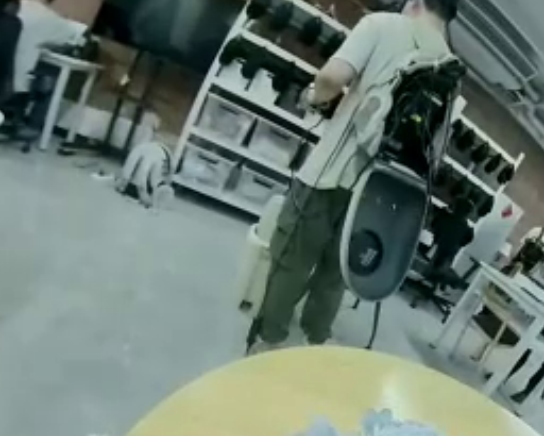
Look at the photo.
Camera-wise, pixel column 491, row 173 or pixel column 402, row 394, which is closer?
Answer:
pixel column 402, row 394
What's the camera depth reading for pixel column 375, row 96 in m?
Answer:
1.06 m
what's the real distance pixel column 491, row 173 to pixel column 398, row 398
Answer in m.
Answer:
3.42 m
